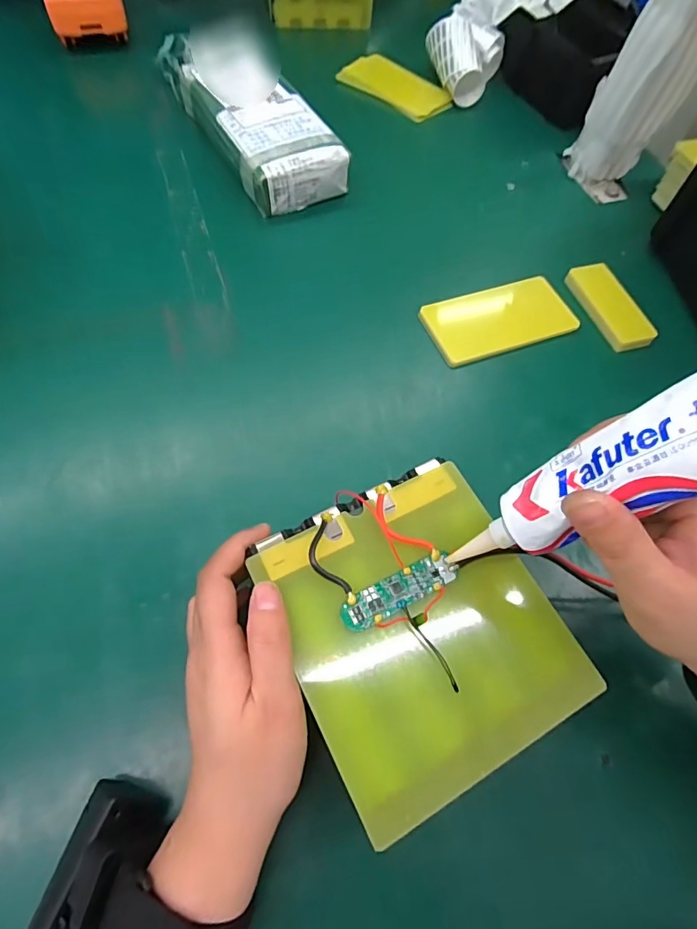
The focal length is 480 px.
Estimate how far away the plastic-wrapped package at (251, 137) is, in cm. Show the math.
Opposite edges: (175, 32), (307, 208)
Physical span ≈ 24.6 cm
Span in the image = sqrt((307 - 175)^2 + (208 - 32)^2) = 220 px
Depth = focal length * physical span / span in the image = 480 * 24.6 / 220 = 53.7 cm
